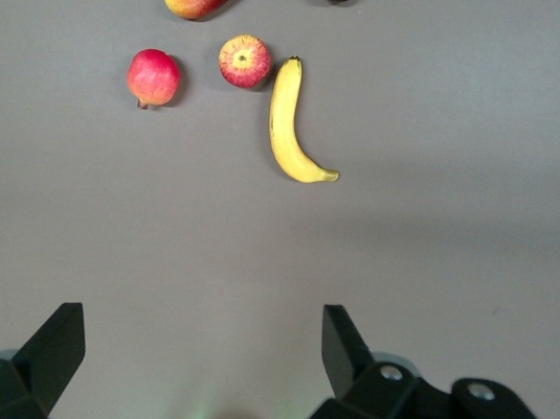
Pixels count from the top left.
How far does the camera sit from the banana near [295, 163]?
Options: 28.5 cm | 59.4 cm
59.4 cm

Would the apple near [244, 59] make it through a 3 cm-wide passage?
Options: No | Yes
No

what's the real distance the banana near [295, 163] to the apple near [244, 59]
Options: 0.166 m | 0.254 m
0.166 m

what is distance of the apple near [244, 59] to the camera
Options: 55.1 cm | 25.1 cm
55.1 cm

